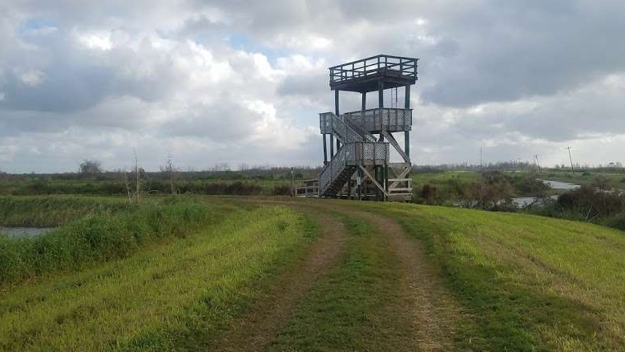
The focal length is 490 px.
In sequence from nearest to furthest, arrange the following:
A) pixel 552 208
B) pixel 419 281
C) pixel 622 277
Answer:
pixel 419 281, pixel 622 277, pixel 552 208

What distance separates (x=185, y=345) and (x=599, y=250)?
13.3 metres

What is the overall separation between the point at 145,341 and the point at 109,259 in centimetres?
778

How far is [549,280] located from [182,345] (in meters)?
6.76

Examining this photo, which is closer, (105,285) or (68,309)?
(68,309)

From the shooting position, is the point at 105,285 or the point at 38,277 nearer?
the point at 105,285

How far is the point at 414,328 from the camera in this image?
6.87 meters

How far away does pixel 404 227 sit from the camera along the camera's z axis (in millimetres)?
15290

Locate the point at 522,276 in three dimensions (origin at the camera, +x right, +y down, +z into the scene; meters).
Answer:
(3.97, 1.89, 9.43)

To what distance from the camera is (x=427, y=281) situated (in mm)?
9404

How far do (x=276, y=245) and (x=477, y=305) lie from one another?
225 inches

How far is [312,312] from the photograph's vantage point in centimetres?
748

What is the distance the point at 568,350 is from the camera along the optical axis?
5912 millimetres

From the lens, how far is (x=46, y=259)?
11.7 metres

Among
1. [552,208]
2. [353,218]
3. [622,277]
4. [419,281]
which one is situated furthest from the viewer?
[552,208]

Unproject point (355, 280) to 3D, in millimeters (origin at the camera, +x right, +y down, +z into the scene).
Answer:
(797, 1946, 9230)

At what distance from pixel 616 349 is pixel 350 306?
11.3ft

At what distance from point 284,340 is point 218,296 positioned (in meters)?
2.09

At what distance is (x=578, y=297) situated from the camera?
26.7ft

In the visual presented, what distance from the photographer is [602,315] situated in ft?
23.7

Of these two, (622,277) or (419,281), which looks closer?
(419,281)

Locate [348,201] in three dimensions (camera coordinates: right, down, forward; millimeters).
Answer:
(1690, 1221, 23508)

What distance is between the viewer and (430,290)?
875 centimetres
